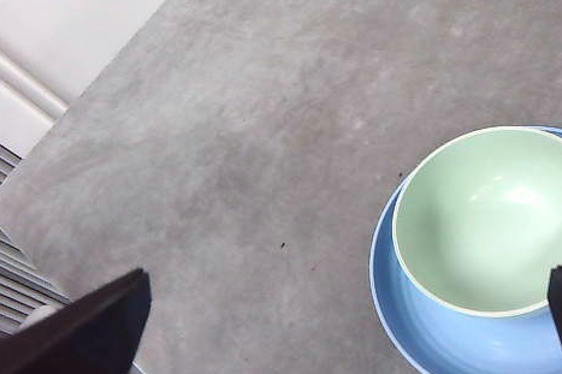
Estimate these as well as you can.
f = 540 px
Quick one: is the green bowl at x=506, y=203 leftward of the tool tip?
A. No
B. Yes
A
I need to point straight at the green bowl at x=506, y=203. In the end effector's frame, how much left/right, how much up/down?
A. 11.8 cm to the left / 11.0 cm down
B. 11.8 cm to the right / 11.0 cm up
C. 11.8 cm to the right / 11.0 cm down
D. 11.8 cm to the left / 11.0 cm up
C
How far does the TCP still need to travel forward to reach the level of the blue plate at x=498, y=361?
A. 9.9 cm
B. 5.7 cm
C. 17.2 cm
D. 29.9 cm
C
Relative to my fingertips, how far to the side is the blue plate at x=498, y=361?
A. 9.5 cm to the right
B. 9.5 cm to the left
A
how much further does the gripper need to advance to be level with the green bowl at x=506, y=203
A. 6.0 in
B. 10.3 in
B
